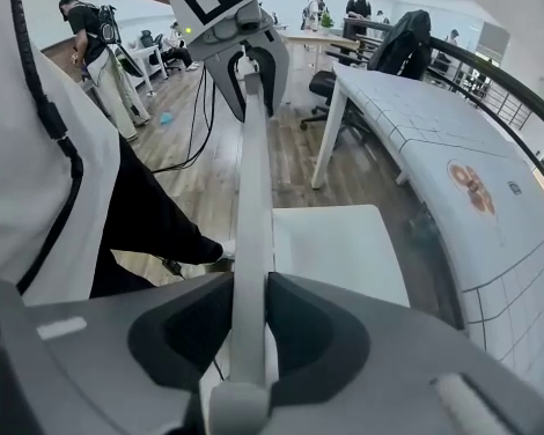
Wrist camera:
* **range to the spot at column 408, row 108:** 15.2 inches
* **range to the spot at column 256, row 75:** 7.7 inches
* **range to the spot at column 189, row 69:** 111.7 inches
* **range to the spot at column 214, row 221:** 41.7 inches
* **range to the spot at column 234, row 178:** 48.5 inches
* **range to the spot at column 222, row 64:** 6.2 inches
